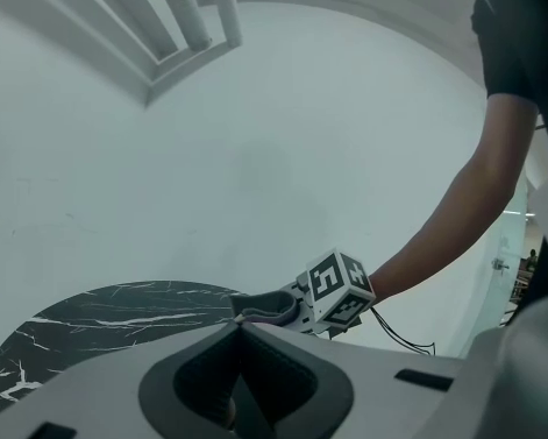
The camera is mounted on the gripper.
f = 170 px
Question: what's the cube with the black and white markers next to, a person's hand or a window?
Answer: a person's hand

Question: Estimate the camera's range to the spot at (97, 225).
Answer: 54.4 cm

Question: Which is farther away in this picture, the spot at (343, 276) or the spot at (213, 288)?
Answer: the spot at (213, 288)

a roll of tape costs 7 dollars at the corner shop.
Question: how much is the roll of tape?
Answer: the roll of tape costs 7 dollars.

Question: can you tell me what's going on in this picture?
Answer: a wide-angle view from a gripper shows a person's arm reaching down to a device with a marker cube, near a dark marbled surface and a pale wall.

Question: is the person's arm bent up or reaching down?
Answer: it's reaching down.

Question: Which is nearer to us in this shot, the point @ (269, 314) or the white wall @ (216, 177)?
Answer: the point @ (269, 314)

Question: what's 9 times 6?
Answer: 54

